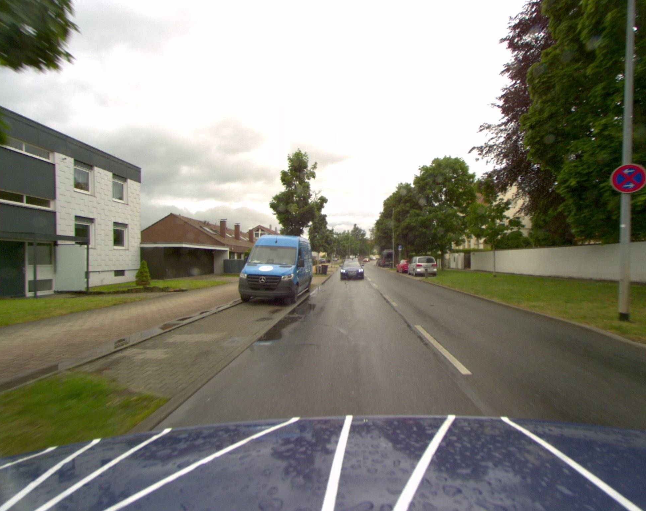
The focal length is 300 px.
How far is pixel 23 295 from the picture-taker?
1370cm

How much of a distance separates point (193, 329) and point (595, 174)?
1113cm

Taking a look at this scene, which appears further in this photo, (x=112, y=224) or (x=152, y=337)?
(x=112, y=224)

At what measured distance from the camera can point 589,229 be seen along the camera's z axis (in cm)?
850

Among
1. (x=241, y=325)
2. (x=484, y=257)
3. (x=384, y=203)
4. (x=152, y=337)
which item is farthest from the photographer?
(x=384, y=203)

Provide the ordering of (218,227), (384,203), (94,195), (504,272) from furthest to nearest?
(384,203) → (218,227) → (504,272) → (94,195)

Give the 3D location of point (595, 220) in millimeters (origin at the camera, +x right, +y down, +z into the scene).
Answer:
(8029, -1046, 8182)

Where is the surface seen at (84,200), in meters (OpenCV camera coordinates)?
(-11.84, -2.74, 16.51)

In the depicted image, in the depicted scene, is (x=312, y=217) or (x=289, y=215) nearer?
(x=312, y=217)

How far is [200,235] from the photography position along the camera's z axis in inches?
1321

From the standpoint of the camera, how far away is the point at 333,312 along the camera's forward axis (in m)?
9.63

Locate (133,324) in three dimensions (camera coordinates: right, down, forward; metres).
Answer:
(-4.59, 1.70, 7.86)

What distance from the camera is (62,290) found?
14829mm

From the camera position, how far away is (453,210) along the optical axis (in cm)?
2633

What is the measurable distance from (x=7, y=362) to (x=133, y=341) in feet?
5.56

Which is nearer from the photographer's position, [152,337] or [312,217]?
[152,337]

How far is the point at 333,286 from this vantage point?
18535mm

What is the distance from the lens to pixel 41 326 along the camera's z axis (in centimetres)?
782

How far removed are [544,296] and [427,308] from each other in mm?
4586

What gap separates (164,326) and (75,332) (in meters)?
1.68

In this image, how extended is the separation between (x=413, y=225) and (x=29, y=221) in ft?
80.5

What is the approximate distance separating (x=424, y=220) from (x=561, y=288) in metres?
14.7

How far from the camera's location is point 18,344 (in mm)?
6159
